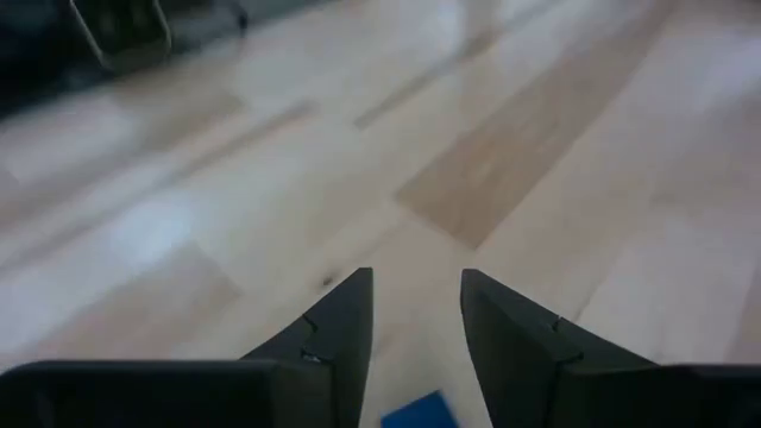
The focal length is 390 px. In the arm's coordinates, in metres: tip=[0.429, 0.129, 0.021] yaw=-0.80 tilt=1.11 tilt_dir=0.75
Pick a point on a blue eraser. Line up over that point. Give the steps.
Blue eraser: at (423, 409)
Going straight down, the gripper lands at: (407, 340)
Gap right in the picture ≈ 0.005 m
Gap up in the picture ≈ -0.023 m
Picture right, in the arm's axes = (cos(yaw), sin(yaw)) = (cos(-0.80), sin(-0.80)) = (0.697, -0.717)
Picture up, in the arm's axes = (-sin(yaw), cos(yaw)) = (0.717, 0.697)
Move = gap right × picture right + gap up × picture up = 0.005 × (0.697, -0.717) + (-0.023) × (0.717, 0.697) = (-0.013, -0.020) m
Target = tip + move = (0.429, 0.129) + (-0.013, -0.020) = (0.416, 0.109) m
Length of the move = √((-0.013)² + (-0.020)²) = 0.024 m
Lined up already (within 0.02 m)? 0.024 ≥ 0.02, so no
